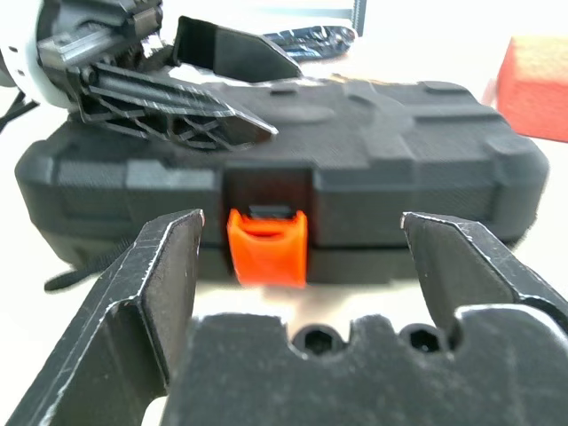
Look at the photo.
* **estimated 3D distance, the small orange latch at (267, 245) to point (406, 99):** 12.2 centimetres.
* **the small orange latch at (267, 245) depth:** 13.2 centimetres.
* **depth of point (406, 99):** 19.3 centimetres.
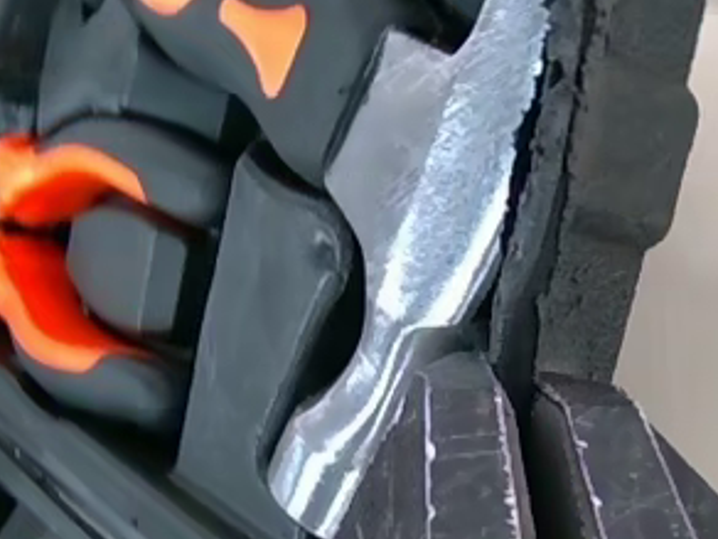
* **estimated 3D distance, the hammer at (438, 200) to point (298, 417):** 4.1 centimetres.
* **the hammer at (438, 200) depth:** 11.0 centimetres.
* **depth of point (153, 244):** 18.2 centimetres.
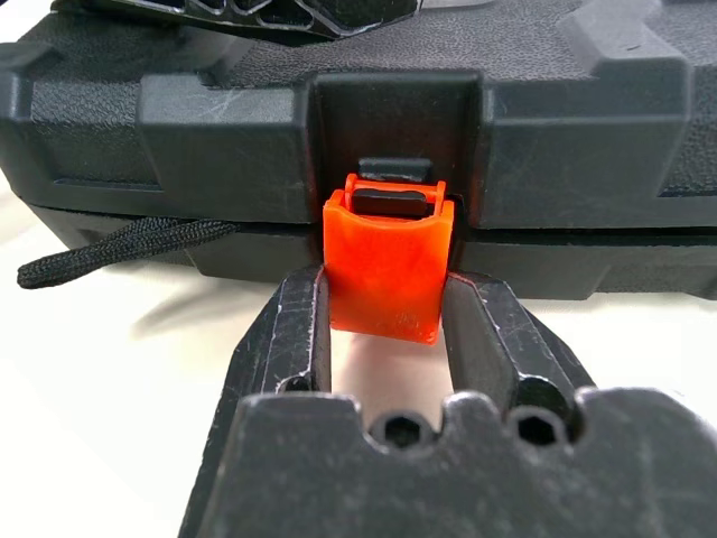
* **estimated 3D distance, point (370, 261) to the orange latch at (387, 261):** 0.4 centimetres.
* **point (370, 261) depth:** 9.6 centimetres.
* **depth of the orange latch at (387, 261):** 9.5 centimetres.
